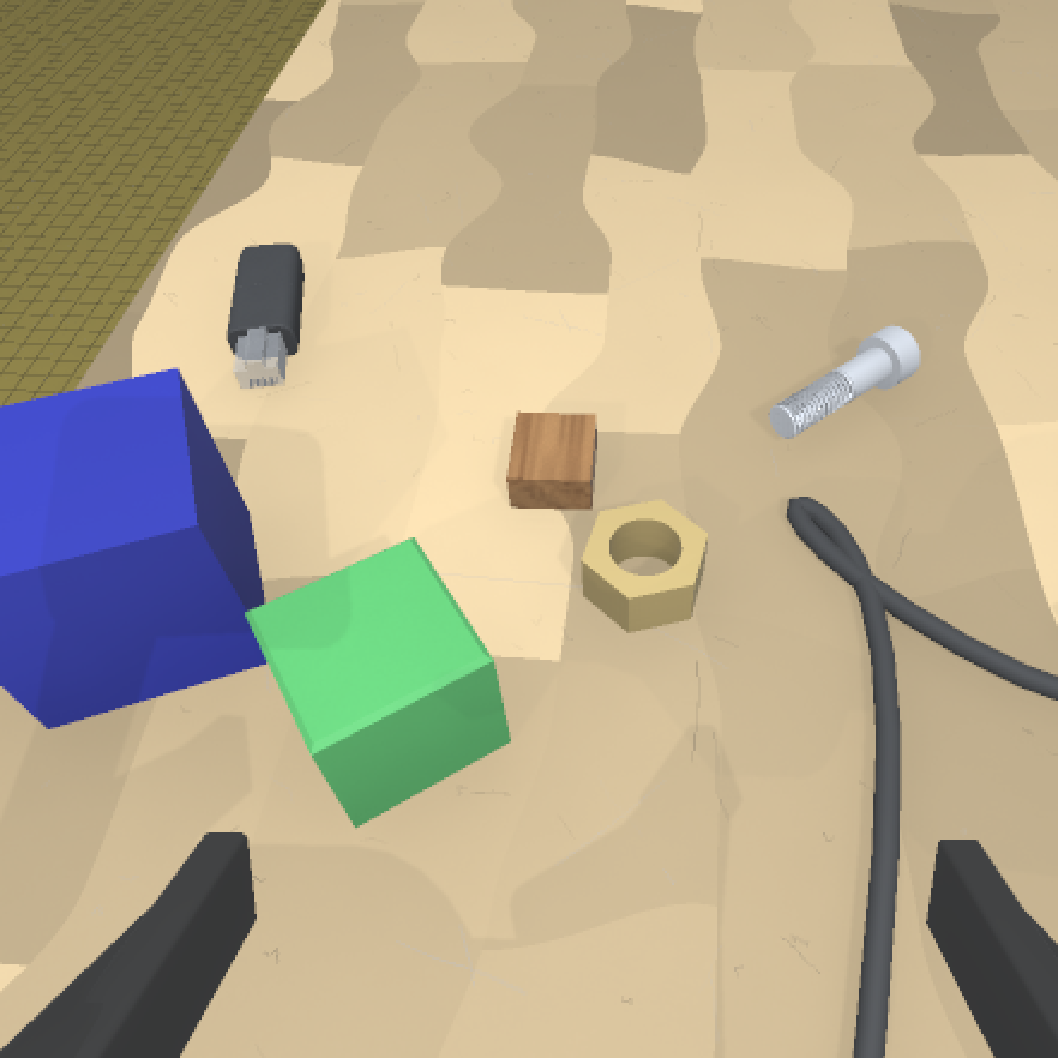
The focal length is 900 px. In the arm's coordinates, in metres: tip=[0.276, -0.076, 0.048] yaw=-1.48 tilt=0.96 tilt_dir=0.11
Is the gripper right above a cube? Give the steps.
Cube: at (382, 677)
Where the gripper would land if lowered vertically: (603, 983)
Offset right in the picture: about -0.038 m
Offset up in the picture: about 0.042 m
Picture right, in the arm's axes = (cos(yaw), sin(yaw)) = (cos(-1.48), sin(-1.48)) = (0.091, -0.996)
Picture up, in the arm's axes = (-sin(yaw), cos(yaw)) = (0.996, 0.091)
Move = offset right * picture right + offset up * picture up = -0.038 * (0.091, -0.996) + 0.042 * (0.996, 0.091) = (0.038, 0.042) m
Goal = tip + move = (0.276, -0.076) + (0.038, 0.042) = (0.314, -0.034) m
Length of the move = sqrt(0.038^2 + 0.042^2) = 0.057 m
Lined up (within 0.02 m)? 0.057 >= 0.02, so no
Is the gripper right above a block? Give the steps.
Block: at (552, 461)
Where the gripper would land if lowered vertically: (603, 983)
Offset right in the picture: about -0.014 m
Offset up in the picture: about 0.117 m
Picture right, in the arm's axes = (cos(yaw), sin(yaw)) = (cos(-1.48), sin(-1.48)) = (0.091, -0.996)
Picture up, in the arm's axes = (-sin(yaw), cos(yaw)) = (0.996, 0.091)
Move = offset right * picture right + offset up * picture up = -0.014 * (0.091, -0.996) + 0.117 * (0.996, 0.091) = (0.115, 0.025) m
Goal = tip + move = (0.276, -0.076) + (0.115, 0.025) = (0.391, -0.051) m
Length of the move = sqrt(0.115^2 + 0.025^2) = 0.118 m
Lined up (within 0.02 m)? 0.118 >= 0.02, so no
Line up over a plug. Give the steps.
Plug: at (265, 313)
Where the gripper would land if lowered vertically: (603, 983)
Offset right in the picture: about -0.099 m
Offset up in the picture: about 0.175 m
Picture right, in the arm's axes = (cos(yaw), sin(yaw)) = (cos(-1.48), sin(-1.48)) = (0.091, -0.996)
Picture up, in the arm's axes = (-sin(yaw), cos(yaw)) = (0.996, 0.091)
Move = offset right * picture right + offset up * picture up = -0.099 * (0.091, -0.996) + 0.175 * (0.996, 0.091) = (0.165, 0.115) m
Goal = tip + move = (0.276, -0.076) + (0.165, 0.115) = (0.441, 0.039) m
Length of the move = sqrt(0.165^2 + 0.115^2) = 0.201 m
Lined up already (within 0.02 m)? 0.201 >= 0.02, so no
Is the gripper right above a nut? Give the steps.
Nut: at (644, 540)
Where the gripper would land if lowered vertically: (603, 983)
Offset right in the picture: about 0.009 m
Offset up in the picture: about 0.096 m
Picture right, in the arm's axes = (cos(yaw), sin(yaw)) = (cos(-1.48), sin(-1.48)) = (0.091, -0.996)
Picture up, in the arm's axes = (-sin(yaw), cos(yaw)) = (0.996, 0.091)
Move = offset right * picture right + offset up * picture up = 0.009 * (0.091, -0.996) + 0.096 * (0.996, 0.091) = (0.096, 0.000) m
Goal = tip + move = (0.276, -0.076) + (0.096, 0.000) = (0.372, -0.076) m
Length of the move = sqrt(0.096^2 + 0.000^2) = 0.096 m
Lined up (within 0.02 m)? 0.096 >= 0.02, so no
